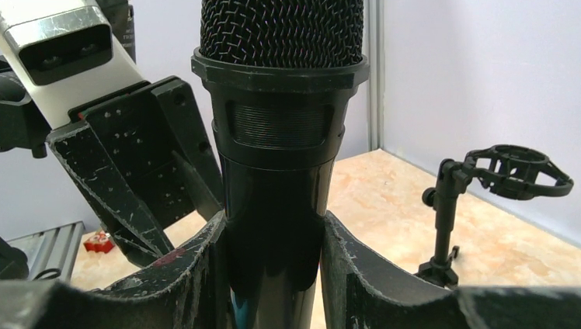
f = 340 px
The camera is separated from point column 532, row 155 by 35.1 cm.
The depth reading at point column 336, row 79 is 8.5 cm.
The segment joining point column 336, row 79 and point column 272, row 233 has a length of 5.3 cm.
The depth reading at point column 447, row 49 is 63.9 cm.
